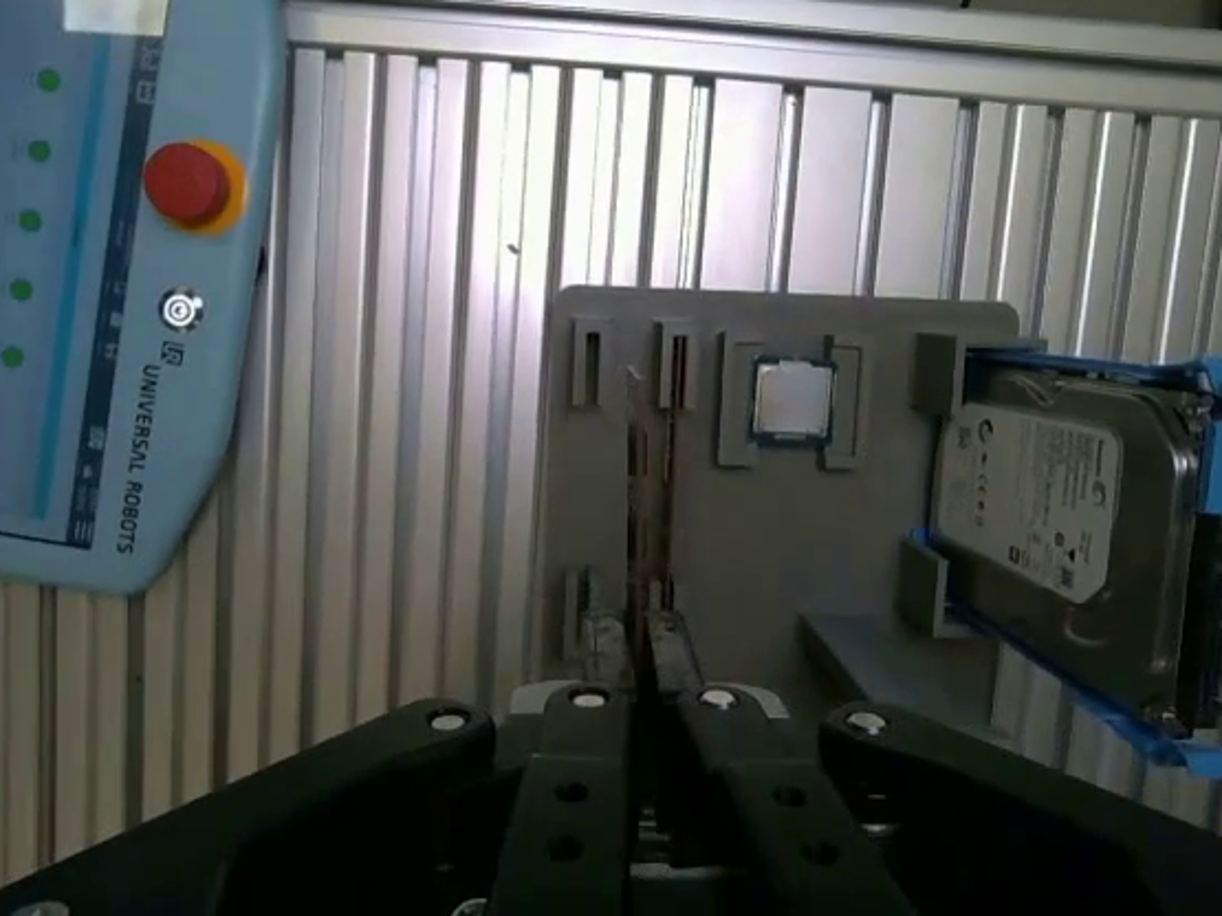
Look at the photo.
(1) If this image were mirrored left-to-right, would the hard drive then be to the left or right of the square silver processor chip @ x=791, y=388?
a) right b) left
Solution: b)
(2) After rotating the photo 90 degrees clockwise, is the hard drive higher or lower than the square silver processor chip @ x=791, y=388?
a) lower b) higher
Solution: a)
